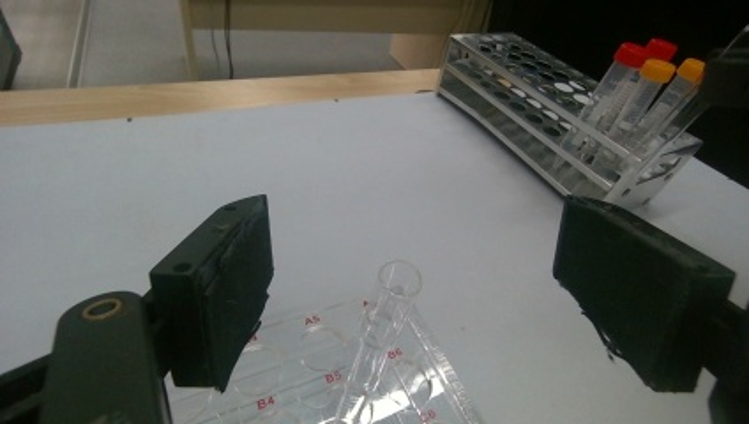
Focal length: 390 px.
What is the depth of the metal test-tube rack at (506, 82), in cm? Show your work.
Physical span: about 25.5 cm
Edges: (446, 60), (663, 185)
Apparent span = sqrt((663 - 446)^2 + (185 - 60)^2) = 250 px
Distance from the camera = focal length * physical span / apparent span = 390 * 25.5 / 250 = 39.8 cm
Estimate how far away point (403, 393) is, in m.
0.21
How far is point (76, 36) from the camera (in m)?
1.88
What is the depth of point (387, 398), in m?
0.20
